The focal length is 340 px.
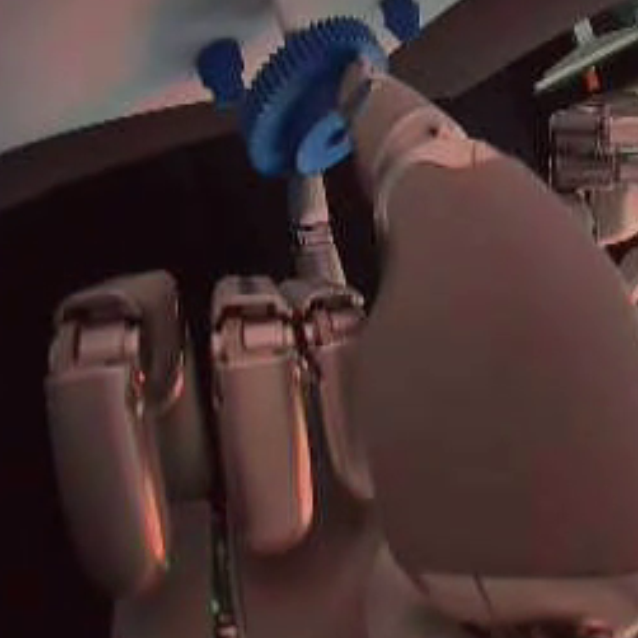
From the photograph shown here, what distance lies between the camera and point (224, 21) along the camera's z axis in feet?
0.407

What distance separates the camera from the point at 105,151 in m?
0.185

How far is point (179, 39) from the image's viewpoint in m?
0.121

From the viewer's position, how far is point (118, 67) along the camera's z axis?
0.115 metres

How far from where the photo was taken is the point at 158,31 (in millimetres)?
110

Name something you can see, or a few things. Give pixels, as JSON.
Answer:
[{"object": "gear", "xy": [311, 92]}]

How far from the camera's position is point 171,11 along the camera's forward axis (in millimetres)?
103

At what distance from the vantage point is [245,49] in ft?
0.498

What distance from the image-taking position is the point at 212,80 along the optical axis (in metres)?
0.141
